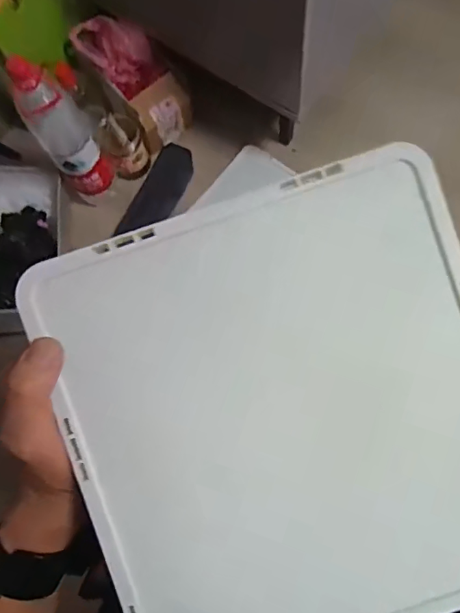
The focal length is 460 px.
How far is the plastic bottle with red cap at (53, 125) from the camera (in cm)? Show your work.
Endpoints: (10, 56), (108, 188)
Physical span: about 27.7 cm
Span in the image = sqrt((108 - 10)^2 + (188 - 56)^2) = 164 px
Distance from the camera = focal length * physical span / span in the image = 460 * 27.7 / 164 = 77.7 cm
